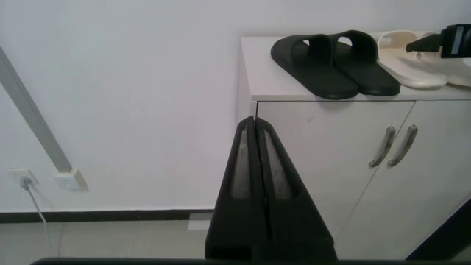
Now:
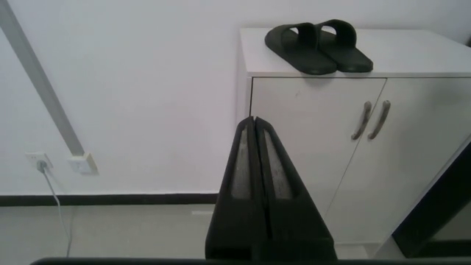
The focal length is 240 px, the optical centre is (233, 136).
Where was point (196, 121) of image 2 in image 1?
[192, 135]
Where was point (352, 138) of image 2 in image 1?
[371, 165]
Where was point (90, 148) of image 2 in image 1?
[78, 162]
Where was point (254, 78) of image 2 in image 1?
[259, 102]
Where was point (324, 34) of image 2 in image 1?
[339, 45]
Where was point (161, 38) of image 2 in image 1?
[153, 47]
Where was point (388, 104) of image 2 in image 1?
[414, 130]
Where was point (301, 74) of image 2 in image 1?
[315, 98]
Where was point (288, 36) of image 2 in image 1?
[298, 48]
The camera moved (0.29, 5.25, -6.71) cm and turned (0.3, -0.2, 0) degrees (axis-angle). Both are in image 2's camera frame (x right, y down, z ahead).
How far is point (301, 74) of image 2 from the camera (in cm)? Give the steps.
Same point in image 1: (315, 98)
Lens distortion: small
Corrected for the turn = (315, 98) rotated by (-0.3, 0.2, 0) degrees = (316, 99)
Parallax in y = 99 - 74 = 25 px
Pixels from centre = 99 - 136 = -37 px
Depth = (focal length * move down - pixels from centre * move ahead) / parallax = (240 * 5.25 - (-37) * (-6.71)) / 25 = (1260 - 248.27) / 25 = 1011.73 / 25 = 40.5 cm
